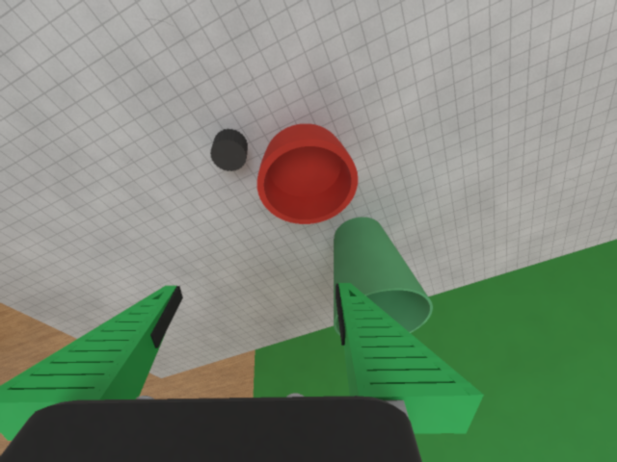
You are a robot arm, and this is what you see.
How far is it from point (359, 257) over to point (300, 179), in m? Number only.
0.068
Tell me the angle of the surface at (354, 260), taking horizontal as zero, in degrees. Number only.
81
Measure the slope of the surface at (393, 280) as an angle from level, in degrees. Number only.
82
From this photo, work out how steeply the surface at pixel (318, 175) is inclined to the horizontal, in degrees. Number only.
0
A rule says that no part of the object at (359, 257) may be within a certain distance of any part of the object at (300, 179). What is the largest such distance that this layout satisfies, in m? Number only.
0.030
